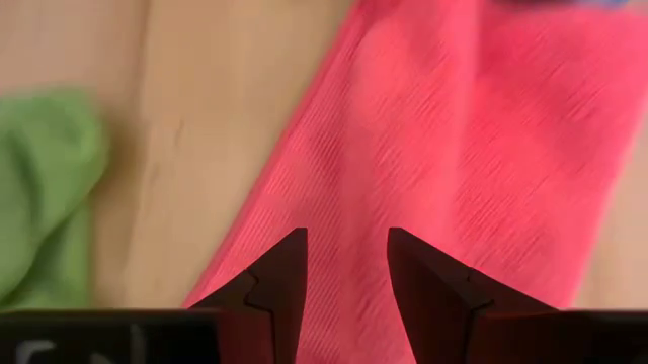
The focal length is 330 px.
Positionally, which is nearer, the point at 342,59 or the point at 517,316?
the point at 517,316

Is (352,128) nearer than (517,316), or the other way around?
(517,316)

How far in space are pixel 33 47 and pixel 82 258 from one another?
0.111 m

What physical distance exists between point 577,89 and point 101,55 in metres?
0.228

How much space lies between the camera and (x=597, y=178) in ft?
0.481

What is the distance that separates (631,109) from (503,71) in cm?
5.7

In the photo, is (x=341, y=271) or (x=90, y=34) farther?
(x=90, y=34)

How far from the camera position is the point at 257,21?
16.7 centimetres

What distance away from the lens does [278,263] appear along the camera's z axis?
0.077 meters

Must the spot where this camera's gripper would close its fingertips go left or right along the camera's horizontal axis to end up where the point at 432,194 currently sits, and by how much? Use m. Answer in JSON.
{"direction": "right", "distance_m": 0.037}

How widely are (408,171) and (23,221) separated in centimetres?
15.8

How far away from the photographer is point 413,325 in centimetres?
8.6

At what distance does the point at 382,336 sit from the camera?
0.433 ft

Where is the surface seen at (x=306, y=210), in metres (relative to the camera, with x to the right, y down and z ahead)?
(-0.007, 0.012, 0.148)

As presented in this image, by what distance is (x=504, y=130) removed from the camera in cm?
14.9

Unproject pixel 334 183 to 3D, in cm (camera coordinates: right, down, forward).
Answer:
(0.5, 0.0, 14.8)

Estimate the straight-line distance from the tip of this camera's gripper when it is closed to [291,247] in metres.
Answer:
0.028

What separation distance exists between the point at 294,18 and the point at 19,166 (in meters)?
0.136

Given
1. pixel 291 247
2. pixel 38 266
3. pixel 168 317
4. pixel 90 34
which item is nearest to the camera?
pixel 168 317

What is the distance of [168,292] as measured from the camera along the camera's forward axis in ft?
0.494

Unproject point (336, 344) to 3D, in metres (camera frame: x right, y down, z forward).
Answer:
(0.006, 0.067, 0.137)

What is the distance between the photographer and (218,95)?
0.162m

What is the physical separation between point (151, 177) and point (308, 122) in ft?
0.262

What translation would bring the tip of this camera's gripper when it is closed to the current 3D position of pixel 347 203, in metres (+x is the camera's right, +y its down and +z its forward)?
(0.001, -0.010, 0.035)

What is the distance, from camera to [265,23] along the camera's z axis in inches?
6.57

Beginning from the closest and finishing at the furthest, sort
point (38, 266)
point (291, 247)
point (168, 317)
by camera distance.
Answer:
point (168, 317) < point (291, 247) < point (38, 266)

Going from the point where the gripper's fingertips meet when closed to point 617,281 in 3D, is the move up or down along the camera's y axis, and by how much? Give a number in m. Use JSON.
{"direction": "down", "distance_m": 0.027}
